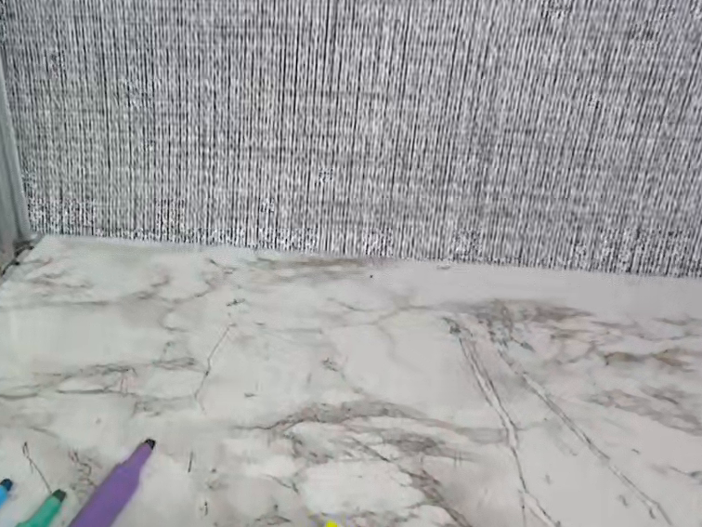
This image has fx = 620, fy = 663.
In this image, the depth of the point at (4, 353) is roughly 348mm.
The estimated depth of the point at (112, 217) from the camera is 537mm.
The point at (334, 374) appears at a camera distance of 376mm.
Measured from the camera, the point at (479, 43) is 513mm away.
